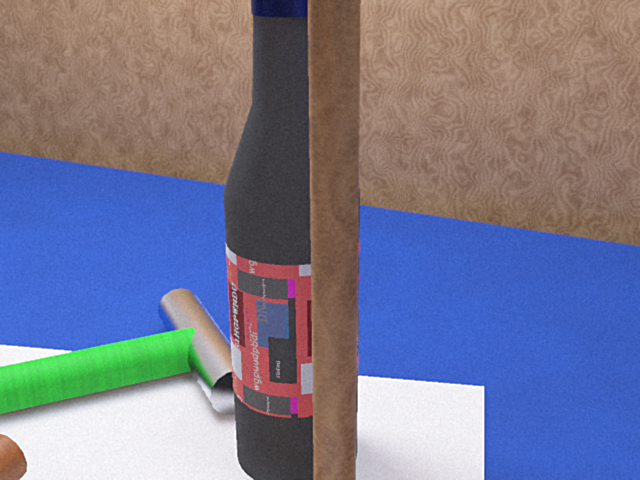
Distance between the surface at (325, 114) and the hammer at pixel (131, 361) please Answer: 24.2 cm.
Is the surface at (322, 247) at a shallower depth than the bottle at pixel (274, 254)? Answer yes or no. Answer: Yes.
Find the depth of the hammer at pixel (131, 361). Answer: 47.6 cm.
